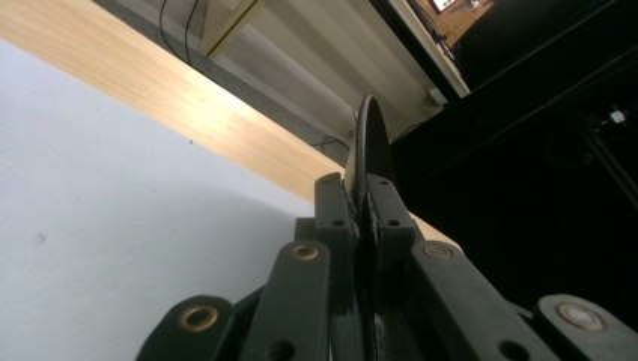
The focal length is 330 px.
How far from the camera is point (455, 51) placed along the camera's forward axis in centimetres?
185.4

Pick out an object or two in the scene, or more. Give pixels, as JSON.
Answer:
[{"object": "plate", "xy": [372, 143]}]

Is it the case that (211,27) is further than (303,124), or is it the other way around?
(303,124)

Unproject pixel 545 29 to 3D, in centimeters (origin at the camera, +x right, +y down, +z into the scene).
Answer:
(100.7, -67.5, 144.1)

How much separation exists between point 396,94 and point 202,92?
1.56m

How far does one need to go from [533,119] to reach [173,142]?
54.70 inches

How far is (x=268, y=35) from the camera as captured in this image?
1.37m

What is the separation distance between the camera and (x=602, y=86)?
1.09 meters

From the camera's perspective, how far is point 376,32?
1398mm

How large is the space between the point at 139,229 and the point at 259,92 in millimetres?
1550

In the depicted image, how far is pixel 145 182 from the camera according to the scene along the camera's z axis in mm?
186

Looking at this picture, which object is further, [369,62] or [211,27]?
[369,62]

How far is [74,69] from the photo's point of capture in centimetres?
20.9

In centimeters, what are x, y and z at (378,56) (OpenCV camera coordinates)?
(27.3, -57.4, 150.2)

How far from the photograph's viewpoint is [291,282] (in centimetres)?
6.2

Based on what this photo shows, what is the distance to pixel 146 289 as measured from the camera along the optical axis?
16.1cm

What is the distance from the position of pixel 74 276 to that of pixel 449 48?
2.03 meters

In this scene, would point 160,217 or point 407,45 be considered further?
point 407,45
